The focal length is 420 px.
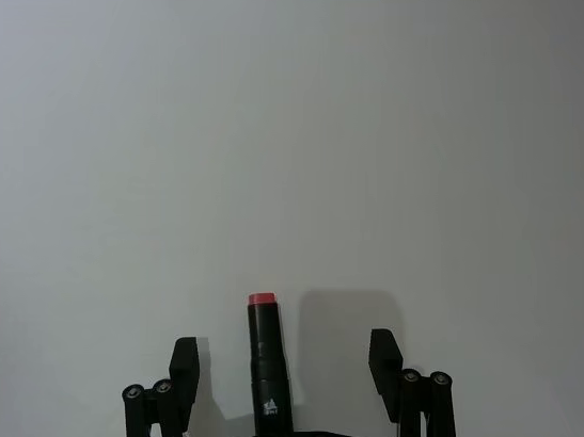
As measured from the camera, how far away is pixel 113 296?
0.200m

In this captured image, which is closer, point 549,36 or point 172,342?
point 172,342

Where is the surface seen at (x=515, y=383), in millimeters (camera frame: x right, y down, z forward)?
(114, 85, 217)

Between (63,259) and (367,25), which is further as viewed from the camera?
(367,25)

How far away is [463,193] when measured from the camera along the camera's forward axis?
250 millimetres

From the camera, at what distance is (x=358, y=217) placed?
0.235m

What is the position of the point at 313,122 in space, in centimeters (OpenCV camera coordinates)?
(1.3, -5.8, 25.5)

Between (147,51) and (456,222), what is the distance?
213 millimetres

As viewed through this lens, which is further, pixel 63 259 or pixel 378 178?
pixel 378 178

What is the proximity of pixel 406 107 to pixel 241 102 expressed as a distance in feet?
0.339

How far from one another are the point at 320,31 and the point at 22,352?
0.838ft

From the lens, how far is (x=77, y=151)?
0.743 feet

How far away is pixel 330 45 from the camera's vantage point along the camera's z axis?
281 mm

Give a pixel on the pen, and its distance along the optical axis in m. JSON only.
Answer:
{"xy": [264, 366], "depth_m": 0.180}

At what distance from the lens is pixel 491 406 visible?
21.1 centimetres

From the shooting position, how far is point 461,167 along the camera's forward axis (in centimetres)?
25.7

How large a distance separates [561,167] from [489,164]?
0.158 feet

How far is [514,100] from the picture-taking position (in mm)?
282
